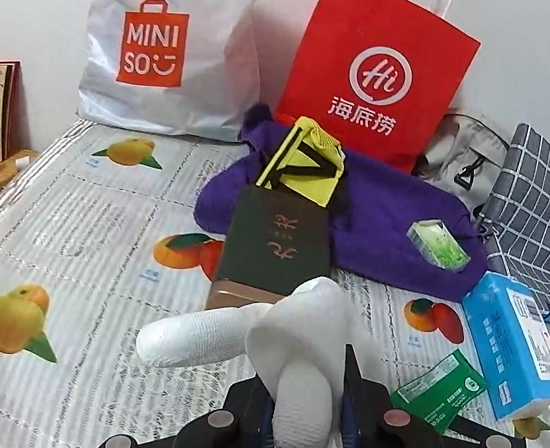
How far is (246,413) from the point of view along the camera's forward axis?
76mm

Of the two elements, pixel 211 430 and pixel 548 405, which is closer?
pixel 211 430

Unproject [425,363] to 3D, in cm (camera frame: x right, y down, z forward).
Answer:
(13.9, 12.7, 26.9)

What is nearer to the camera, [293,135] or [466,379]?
[466,379]

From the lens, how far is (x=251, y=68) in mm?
406

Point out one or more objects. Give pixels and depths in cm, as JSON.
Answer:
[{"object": "table", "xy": [39, 381], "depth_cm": 16.3}]

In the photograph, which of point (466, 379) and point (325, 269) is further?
point (466, 379)

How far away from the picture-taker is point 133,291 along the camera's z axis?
0.24m

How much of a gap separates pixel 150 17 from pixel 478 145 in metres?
0.49

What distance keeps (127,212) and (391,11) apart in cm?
38.9

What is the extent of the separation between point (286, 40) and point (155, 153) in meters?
0.28

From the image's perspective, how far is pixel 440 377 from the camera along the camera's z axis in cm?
25.6

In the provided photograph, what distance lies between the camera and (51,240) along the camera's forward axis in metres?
0.25

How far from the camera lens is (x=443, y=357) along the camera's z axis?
28.0 cm

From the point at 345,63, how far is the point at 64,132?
1.244ft

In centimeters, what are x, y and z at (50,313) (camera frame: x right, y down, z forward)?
(-16.8, 5.9, 20.3)

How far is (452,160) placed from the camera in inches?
19.28

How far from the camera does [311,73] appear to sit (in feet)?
1.38
